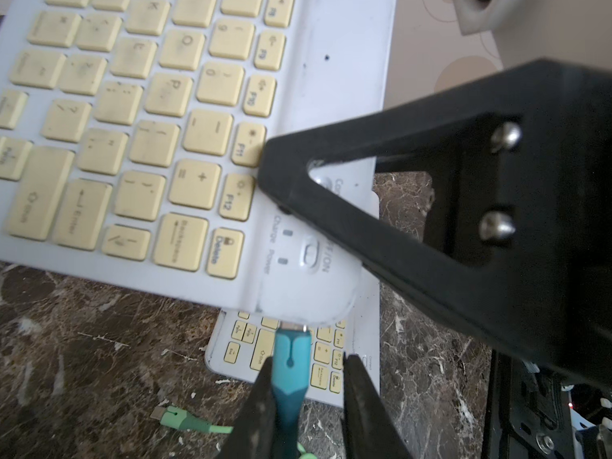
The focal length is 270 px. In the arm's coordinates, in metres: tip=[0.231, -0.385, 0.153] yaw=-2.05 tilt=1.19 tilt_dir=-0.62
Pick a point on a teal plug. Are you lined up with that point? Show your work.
Teal plug: pixel (292, 361)
Spot straight below the gripper: (246, 417)
Error right in the picture ≈ -0.013 m (as if seen from straight overhead; perspective puts the point's pixel right of the landing spot)
Error up in the picture ≈ -0.003 m
Picture right, in the arm's axes = (cos(yaw), sin(yaw)) = (cos(-2.05), sin(-2.05)) = (-0.461, -0.887)
Picture up, in the arm's axes = (-sin(yaw), cos(yaw)) = (0.887, -0.461)
Move = error right × picture right + error up × picture up = -0.013 × (-0.461, -0.887) + (-0.003) × (0.887, -0.461) = (0.003, 0.013) m
Target = tip + move = (0.231, -0.385) + (0.003, 0.013) = (0.234, -0.372) m
Distance to move = √(0.003² + 0.013²) = 0.013 m
Lined up (within 0.02 m)? 0.013 < 0.02, so yes
